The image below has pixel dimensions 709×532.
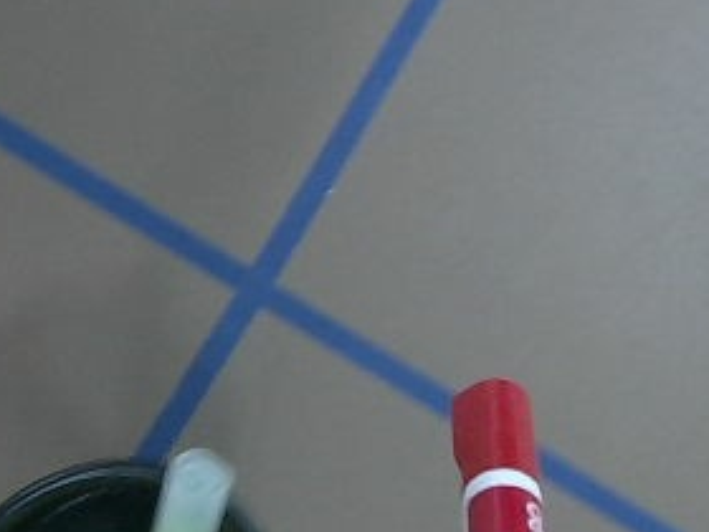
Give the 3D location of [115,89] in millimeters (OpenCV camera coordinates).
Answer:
(-83, -61, 428)

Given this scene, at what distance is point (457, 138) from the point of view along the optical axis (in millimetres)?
448

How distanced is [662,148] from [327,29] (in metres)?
0.138

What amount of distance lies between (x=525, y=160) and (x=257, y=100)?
0.103m

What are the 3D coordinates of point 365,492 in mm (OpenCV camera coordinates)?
(4, 81, 416)

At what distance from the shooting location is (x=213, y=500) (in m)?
0.301

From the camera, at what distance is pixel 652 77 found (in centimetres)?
46.8

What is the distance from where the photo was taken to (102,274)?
416 mm

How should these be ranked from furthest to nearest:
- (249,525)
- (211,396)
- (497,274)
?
(497,274) → (211,396) → (249,525)

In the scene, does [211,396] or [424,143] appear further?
[424,143]

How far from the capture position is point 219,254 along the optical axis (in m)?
0.424

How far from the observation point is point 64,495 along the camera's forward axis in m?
0.326

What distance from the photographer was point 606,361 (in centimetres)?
44.2

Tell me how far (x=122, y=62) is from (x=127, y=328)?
0.094 meters

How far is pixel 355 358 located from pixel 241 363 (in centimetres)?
4.1

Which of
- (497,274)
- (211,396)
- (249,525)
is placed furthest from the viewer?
(497,274)

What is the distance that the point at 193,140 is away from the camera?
430 mm

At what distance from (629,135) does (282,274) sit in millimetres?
148

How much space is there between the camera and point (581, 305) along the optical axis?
44.4 cm

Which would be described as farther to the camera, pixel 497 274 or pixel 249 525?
pixel 497 274

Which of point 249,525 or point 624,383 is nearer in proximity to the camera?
point 249,525

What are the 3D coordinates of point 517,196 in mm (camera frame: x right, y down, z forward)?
(62, -26, 448)

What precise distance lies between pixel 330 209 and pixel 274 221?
0.021 m
